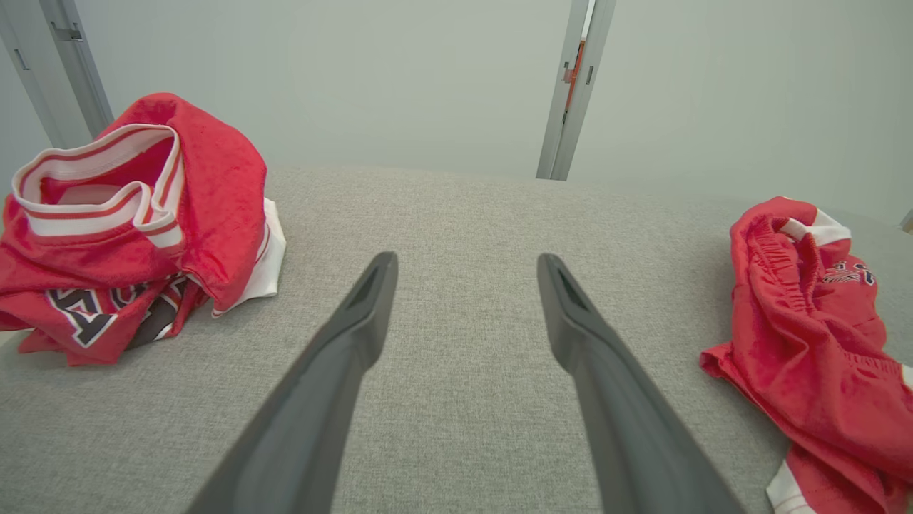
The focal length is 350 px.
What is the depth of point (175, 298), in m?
0.232
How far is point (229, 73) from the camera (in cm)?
70.2
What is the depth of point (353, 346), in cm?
7.7
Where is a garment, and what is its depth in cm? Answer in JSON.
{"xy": [138, 248], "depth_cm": 20.6}
